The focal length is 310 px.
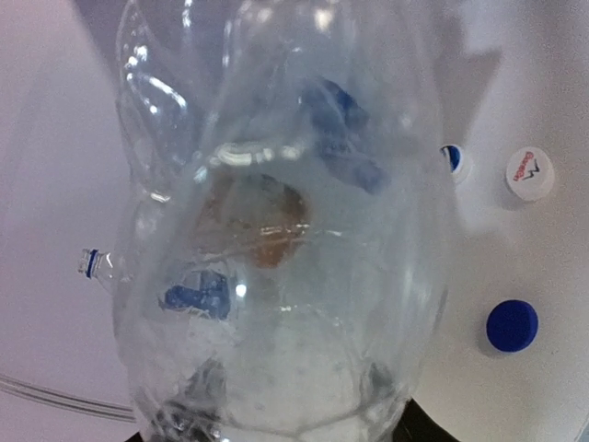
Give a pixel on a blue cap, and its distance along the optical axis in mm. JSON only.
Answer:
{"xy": [512, 324], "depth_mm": 139}

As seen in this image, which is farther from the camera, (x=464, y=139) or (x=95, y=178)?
(x=95, y=178)

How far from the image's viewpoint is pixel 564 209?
0.13m

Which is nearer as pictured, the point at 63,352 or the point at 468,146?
the point at 468,146

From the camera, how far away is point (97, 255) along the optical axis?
0.27 m

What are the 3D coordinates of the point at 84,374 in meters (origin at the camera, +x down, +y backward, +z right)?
(0.385, -0.578, -0.505)

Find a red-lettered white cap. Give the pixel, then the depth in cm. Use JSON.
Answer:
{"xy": [528, 176], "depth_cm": 14.9}

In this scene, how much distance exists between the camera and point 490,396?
137mm

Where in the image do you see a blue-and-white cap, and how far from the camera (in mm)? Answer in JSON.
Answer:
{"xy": [452, 158], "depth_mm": 203}

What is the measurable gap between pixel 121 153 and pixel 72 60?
0.24m

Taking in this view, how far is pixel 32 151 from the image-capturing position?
48.8cm

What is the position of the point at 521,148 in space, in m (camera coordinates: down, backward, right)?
(-0.045, -0.167, 0.153)

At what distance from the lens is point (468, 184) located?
200mm

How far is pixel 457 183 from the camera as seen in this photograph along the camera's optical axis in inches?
8.13

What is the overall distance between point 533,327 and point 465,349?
0.158ft

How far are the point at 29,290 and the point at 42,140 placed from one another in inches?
12.86

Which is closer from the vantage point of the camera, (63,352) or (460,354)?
(460,354)

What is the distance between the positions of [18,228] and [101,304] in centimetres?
25.2

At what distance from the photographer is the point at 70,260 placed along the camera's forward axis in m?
0.55

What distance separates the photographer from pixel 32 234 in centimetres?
50.6
